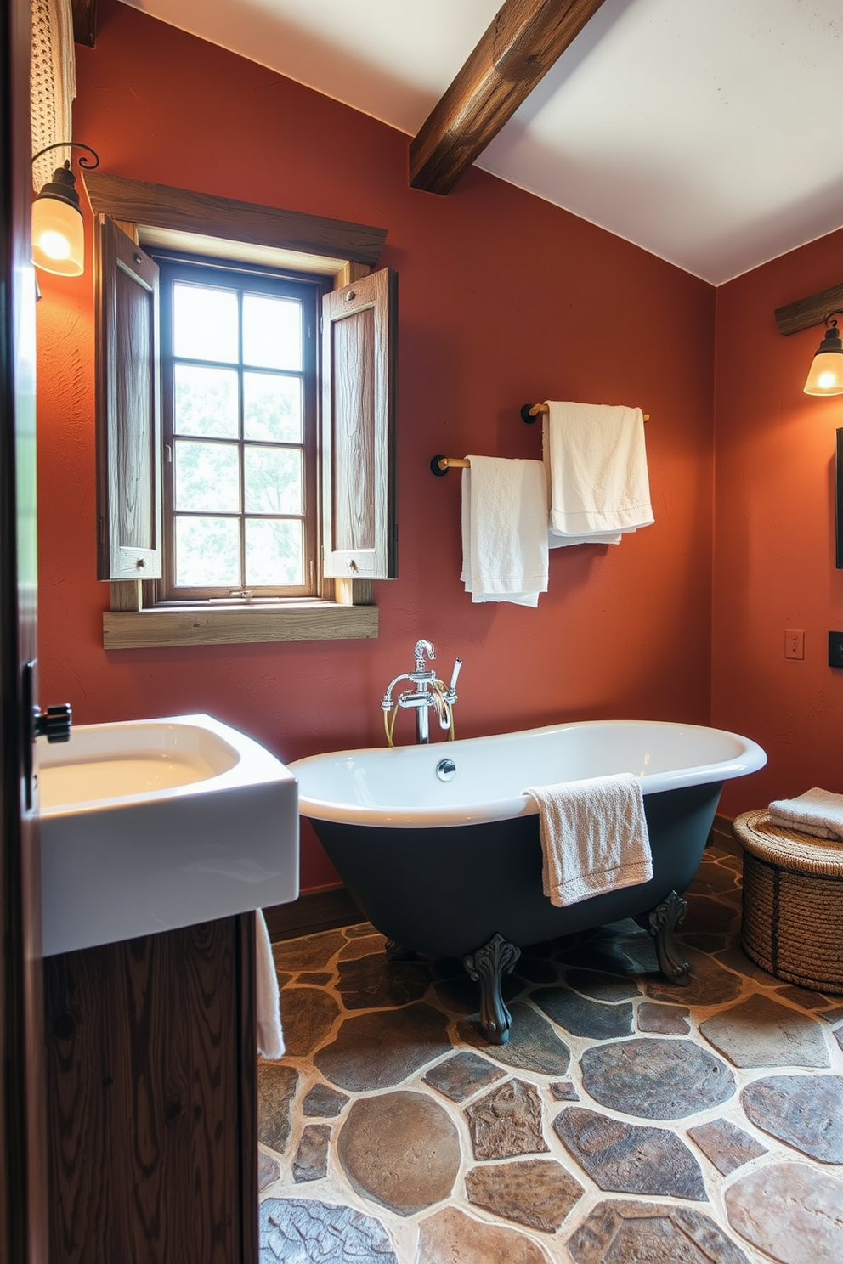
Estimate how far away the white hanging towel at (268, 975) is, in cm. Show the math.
Endpoints: (262, 912), (265, 1059)
Actual size ≈ 22.9 cm
Apparent size = sqrt((265 - 262)^2 + (1059 - 912)^2) = 147 px
Focal length ≈ 690 px
Depth = focal length * actual size / apparent size = 690 * 22.9 / 147 = 107.5 cm
